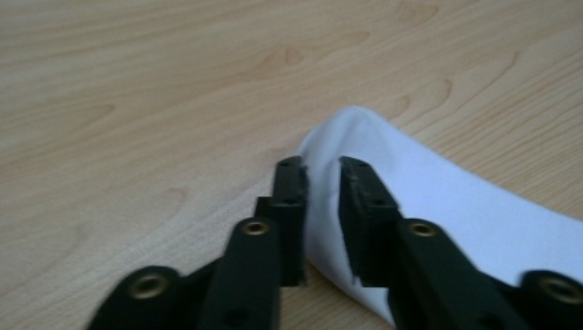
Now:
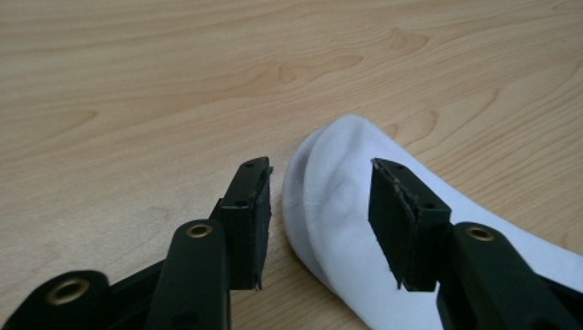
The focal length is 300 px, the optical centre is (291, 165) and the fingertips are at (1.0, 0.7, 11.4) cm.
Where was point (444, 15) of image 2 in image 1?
out of view
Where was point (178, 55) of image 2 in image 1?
[186, 47]
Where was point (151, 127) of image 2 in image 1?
[166, 115]
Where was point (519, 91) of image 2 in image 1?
[541, 52]
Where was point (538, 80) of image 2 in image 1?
[563, 39]
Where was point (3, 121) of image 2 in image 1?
[32, 120]
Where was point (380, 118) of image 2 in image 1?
[390, 92]
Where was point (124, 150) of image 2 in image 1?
[141, 138]
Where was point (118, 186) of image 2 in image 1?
[138, 171]
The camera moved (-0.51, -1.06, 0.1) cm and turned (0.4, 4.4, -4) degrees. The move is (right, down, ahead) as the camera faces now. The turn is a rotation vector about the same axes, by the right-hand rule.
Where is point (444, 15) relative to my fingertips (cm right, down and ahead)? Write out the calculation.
In image 1: out of view, so can't triangulate
Depth ≈ 25.2 cm
Right of the camera ≈ 13.0 cm
Down from the camera ≈ -12.7 cm
Offset = (right, down, depth) − fingertips = (13.0, -12.7, 25.2) − (1.0, 0.7, 11.4) = (12.0, -13.4, 13.8) cm
If I closed now, would that point be between the fingertips? no
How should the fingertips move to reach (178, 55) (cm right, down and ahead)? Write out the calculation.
In image 1: (186, 47)
Lens distortion: small
Without the rotation = (186, 47) rotated by (-0.4, -4.4, 4) degrees = (169, 38)
Disparity in y = 38 − 55 = -17 px
Pixels from centre = 38 − 165 = -127 px
Depth = (focal length × move down − pixels from centre × move ahead) ÷ disparity = (300 × (-1.06) − (-127) × 0.1) ÷ (-17) = (-318 − (-12.7)) ÷ (-17) = -305.3 ÷ (-17) = 18.0 cm
Right of the camera ≈ -6.9 cm
Down from the camera ≈ -6.6 cm
Offset = (right, down, depth) − fingertips = (-6.9, -6.6, 18.0) − (1.0, 0.7, 11.4) = (-7.9, -7.3, 6.6) cm
If I closed now, would that point be between the fingertips? no
